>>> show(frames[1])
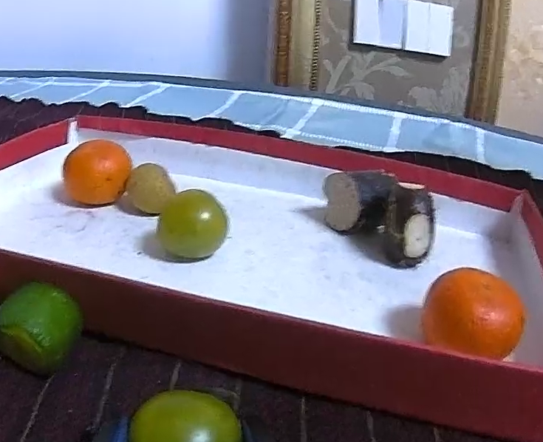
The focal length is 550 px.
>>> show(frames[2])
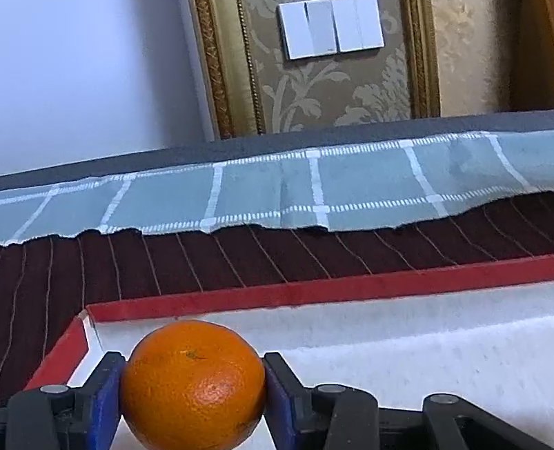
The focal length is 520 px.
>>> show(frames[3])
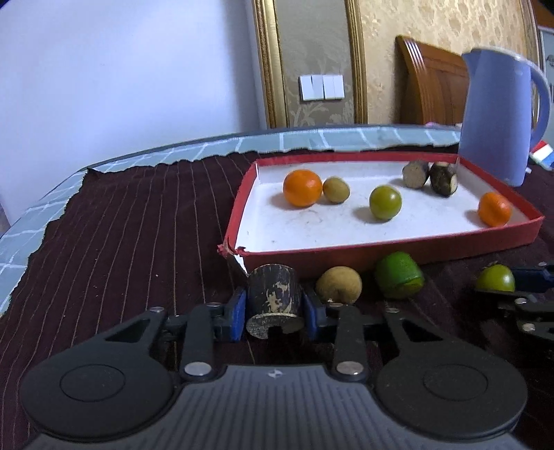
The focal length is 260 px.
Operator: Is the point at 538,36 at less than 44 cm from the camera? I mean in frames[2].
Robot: no
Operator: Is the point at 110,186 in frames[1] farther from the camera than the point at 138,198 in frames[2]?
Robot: no
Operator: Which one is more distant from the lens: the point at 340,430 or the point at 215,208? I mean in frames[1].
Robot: point at 215,208
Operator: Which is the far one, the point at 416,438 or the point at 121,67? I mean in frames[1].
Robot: point at 121,67
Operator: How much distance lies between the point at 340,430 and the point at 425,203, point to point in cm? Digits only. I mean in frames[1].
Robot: 13.2
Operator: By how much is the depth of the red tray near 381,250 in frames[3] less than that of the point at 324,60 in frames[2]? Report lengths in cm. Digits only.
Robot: 63.4
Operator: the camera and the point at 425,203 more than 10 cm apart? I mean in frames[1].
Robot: yes
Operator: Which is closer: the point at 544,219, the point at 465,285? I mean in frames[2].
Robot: point at 465,285
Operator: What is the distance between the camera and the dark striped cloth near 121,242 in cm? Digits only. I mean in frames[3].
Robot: 26.2
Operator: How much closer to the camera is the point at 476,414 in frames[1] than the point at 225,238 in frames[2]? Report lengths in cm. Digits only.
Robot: 18.7
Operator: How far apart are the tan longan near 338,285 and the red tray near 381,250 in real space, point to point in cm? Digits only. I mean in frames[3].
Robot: 3.9
